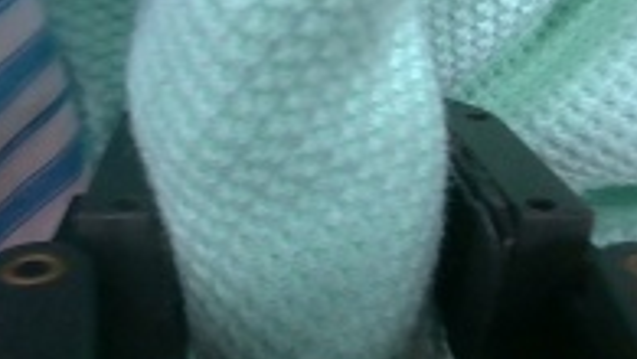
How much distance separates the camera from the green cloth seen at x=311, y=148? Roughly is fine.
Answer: The green cloth seen at x=311, y=148 sits about 7 centimeters away.
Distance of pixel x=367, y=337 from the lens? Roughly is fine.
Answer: I'd say 8 centimeters.
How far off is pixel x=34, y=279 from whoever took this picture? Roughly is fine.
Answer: Somewhere near 7 centimeters.
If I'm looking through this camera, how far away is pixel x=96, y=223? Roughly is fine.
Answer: Maybe 8 centimeters.
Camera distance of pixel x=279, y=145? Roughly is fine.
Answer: Maybe 7 centimeters.
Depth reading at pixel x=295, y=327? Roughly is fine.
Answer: 8 centimeters, roughly.
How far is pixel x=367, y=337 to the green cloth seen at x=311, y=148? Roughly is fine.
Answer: Approximately 2 centimeters.
